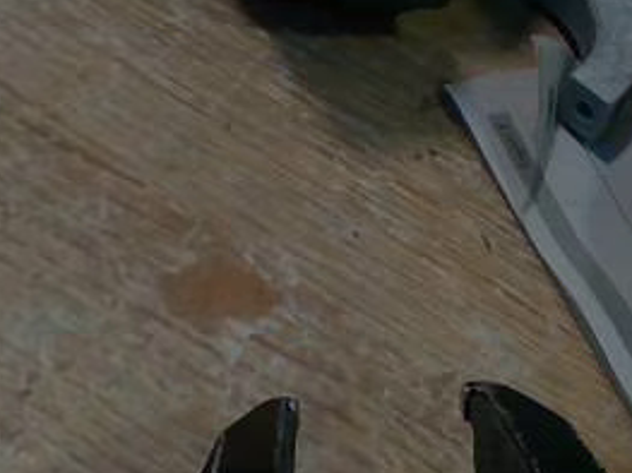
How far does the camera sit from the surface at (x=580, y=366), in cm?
14.2 cm

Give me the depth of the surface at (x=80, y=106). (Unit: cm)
15.7 cm

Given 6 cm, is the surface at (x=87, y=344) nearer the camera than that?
nope

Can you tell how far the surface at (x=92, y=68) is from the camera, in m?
0.163 m

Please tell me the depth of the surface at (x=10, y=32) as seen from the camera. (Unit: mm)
164 mm

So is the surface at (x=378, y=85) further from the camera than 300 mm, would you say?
nope

